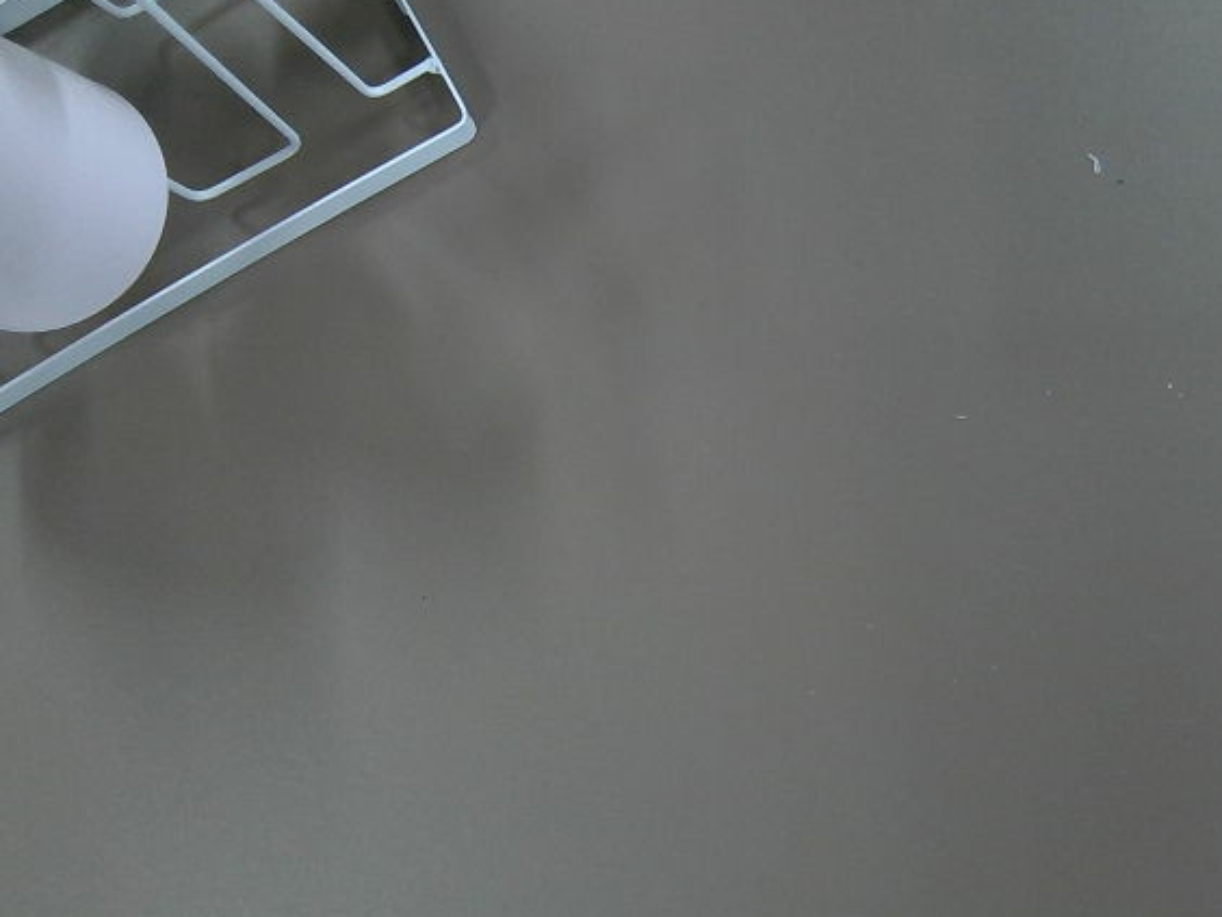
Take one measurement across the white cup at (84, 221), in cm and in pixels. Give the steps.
Actual size ≈ 6.4 cm
Opposite edges: (84, 76), (84, 317)
Size in pixels = 317 − 76 = 241 px
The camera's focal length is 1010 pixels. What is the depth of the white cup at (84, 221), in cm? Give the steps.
Distance = focal length × actual size ÷ size in pixels = 1010 × 6.4 ÷ 241 = 26.8 cm
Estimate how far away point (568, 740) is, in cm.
35.2
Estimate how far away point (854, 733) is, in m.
0.35
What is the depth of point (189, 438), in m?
0.36
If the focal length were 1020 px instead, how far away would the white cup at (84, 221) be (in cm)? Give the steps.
Distance = focal length × actual size ÷ size in pixels = 1020 × 6.4 ÷ 241 = 27.1 cm
